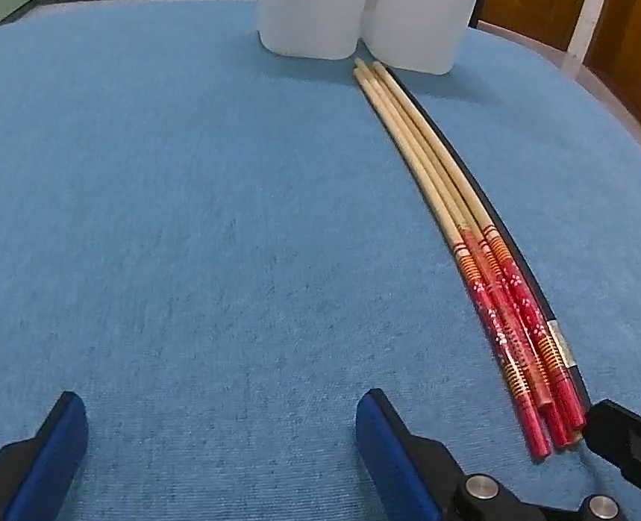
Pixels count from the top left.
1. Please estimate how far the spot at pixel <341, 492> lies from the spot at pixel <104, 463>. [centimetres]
6 cm
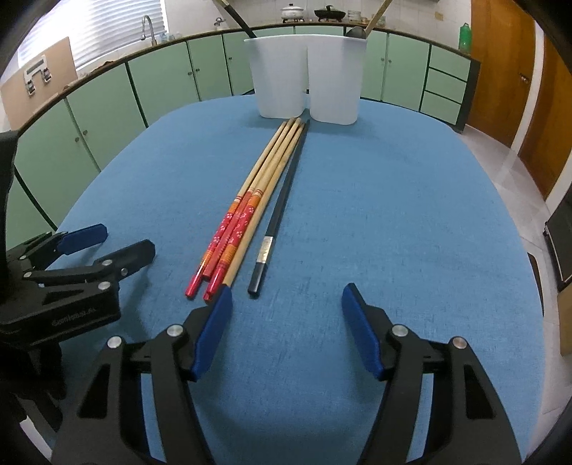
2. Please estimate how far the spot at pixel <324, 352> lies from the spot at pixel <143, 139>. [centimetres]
40 cm
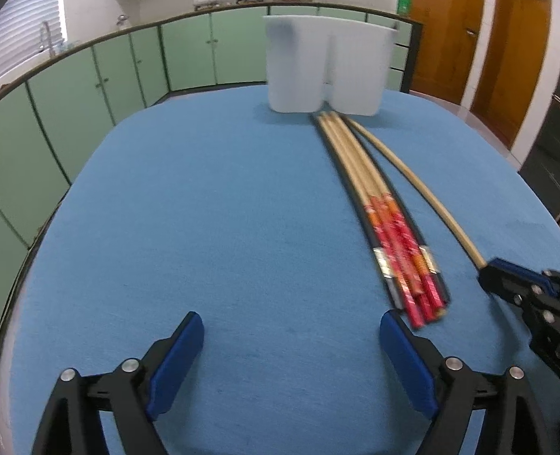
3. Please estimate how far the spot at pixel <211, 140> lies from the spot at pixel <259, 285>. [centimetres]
17 cm
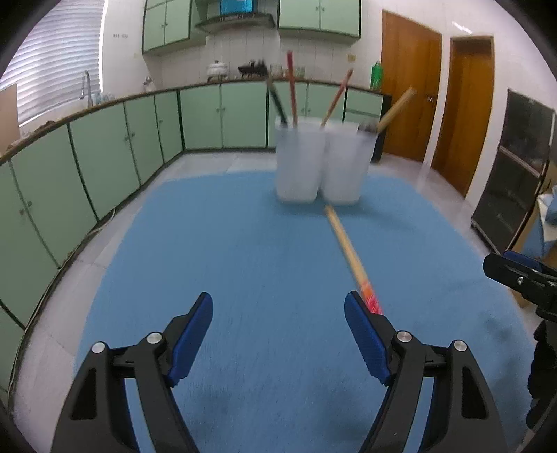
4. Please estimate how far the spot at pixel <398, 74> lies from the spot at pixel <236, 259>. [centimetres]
285 cm
